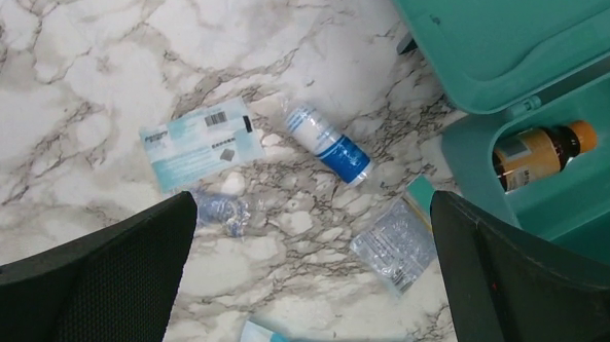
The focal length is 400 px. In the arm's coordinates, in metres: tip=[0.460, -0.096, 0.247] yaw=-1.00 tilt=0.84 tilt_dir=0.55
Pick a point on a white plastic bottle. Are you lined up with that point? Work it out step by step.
White plastic bottle: at (310, 128)
Spot straight below the gripper: (316, 162)
Error right in the image ≈ -0.005 m
Error up in the image ≈ 0.031 m
Image right, in the arm's axes = (cos(yaw), sin(yaw)) = (cos(-1.00), sin(-1.00)) = (0.540, -0.841)
Image up, in the arm's axes = (-sin(yaw), cos(yaw)) = (0.841, 0.540)
Move = error right × image right + error up × image up = -0.005 × (0.540, -0.841) + 0.031 × (0.841, 0.540) = (0.023, 0.021) m
Target = tip + move = (0.460, -0.096) + (0.023, 0.021) = (0.483, -0.075) m
Distance to move = √(0.023² + 0.021²) = 0.031 m
Lined up (within 0.02 m)? 0.031 ≥ 0.02, so no
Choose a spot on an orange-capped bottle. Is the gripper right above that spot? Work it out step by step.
Orange-capped bottle: at (536, 154)
Spot straight below the gripper: (316, 162)
Error right in the image ≈ 0.182 m
Error up in the image ≈ 0.009 m
Image right, in the arm's axes = (cos(yaw), sin(yaw)) = (cos(-1.00), sin(-1.00)) = (0.540, -0.841)
Image up, in the arm's axes = (-sin(yaw), cos(yaw)) = (0.841, 0.540)
Move = error right × image right + error up × image up = 0.182 × (0.540, -0.841) + 0.009 × (0.841, 0.540) = (0.106, -0.148) m
Target = tip + move = (0.460, -0.096) + (0.106, -0.148) = (0.566, -0.244) m
Distance to move = √(0.106² + (-0.148)²) = 0.182 m
Lined up (within 0.02 m)? 0.182 ≥ 0.02, so no
